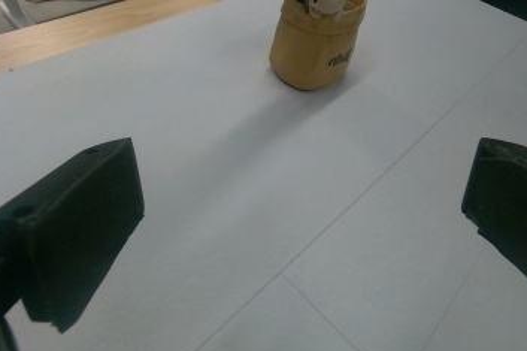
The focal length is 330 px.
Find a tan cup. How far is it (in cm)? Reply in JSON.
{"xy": [312, 47], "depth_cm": 28.5}
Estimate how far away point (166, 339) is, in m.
0.179
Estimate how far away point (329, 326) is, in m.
0.195
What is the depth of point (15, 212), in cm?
5.5
